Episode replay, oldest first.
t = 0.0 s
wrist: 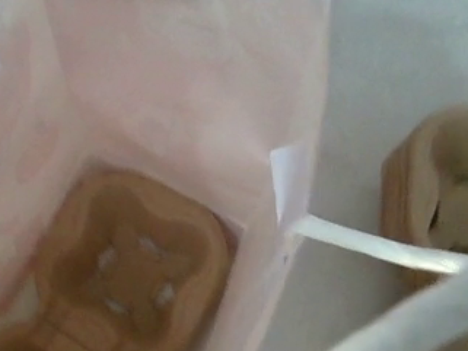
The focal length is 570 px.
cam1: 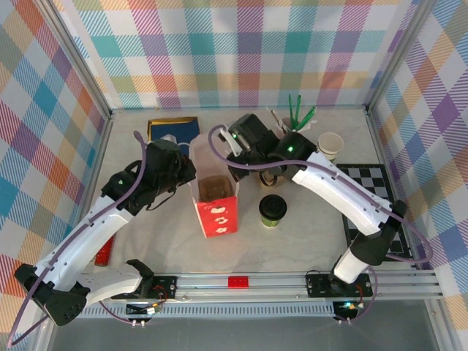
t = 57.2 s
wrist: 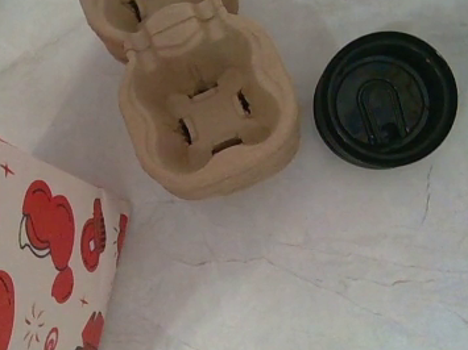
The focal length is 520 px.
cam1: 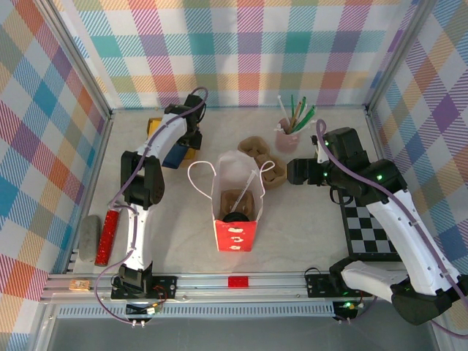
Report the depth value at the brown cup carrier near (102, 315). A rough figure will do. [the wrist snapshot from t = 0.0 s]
0.31 metres
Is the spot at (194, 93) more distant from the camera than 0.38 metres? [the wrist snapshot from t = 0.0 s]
no
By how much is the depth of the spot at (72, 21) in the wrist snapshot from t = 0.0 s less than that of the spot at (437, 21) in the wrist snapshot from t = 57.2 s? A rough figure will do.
0.19 metres
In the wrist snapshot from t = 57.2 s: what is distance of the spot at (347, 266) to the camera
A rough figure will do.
0.37 metres
